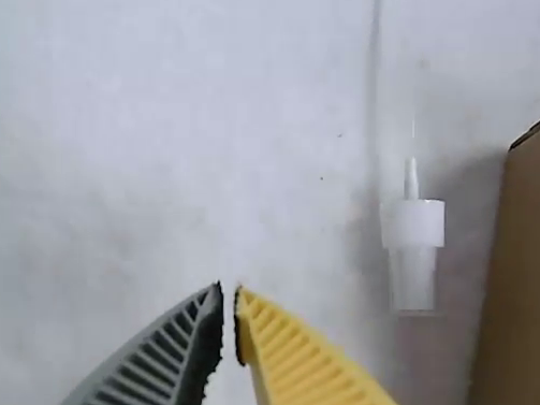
Input: What is the distance between the camera and the spot at (x=54, y=396) in mm? Answer in JSON.
Output: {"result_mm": 178}
Input: What is the distance between the camera and the spot at (x=376, y=290) in mm? Answer in JSON.
Output: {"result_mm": 206}
Input: What is the distance between the camera and the spot at (x=3, y=245) in mm? Answer in JSON.
Output: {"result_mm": 196}
Input: What is the distance between the camera and the spot at (x=300, y=292) in mm? Answer in JSON.
Output: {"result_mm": 204}
